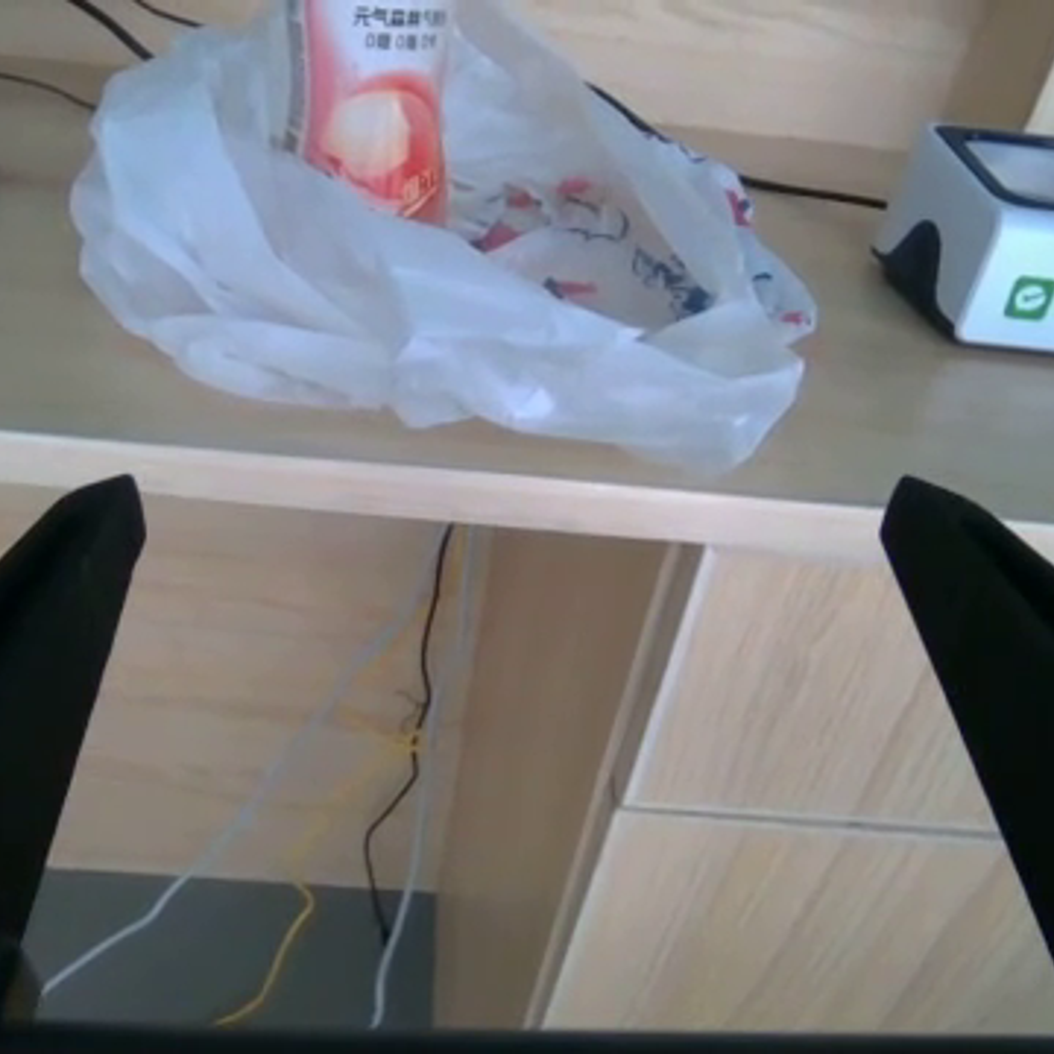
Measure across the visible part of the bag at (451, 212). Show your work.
Actual span ≈ 27.2 cm
Edges: (93, 157), (781, 264)
Span in pixels = sqrt((781 - 93)^2 + (264 - 157)^2) = 696 px
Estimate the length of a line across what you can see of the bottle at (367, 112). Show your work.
Actual span ≈ 5.3 cm
Edges: (288, 112), (440, 112)
Span in pixels = 440 - 288 = 152 px
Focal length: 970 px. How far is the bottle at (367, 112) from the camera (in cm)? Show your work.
Distance from the camera = focal length * actual span / span in pixels = 970 * 5.3 / 152 = 33.8 cm
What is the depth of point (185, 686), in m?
0.978
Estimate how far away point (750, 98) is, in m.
0.674
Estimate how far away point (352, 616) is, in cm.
90.8
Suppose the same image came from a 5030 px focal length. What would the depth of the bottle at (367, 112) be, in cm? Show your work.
Distance from the camera = focal length * actual span / span in pixels = 5030 * 5.3 / 152 = 175.4 cm
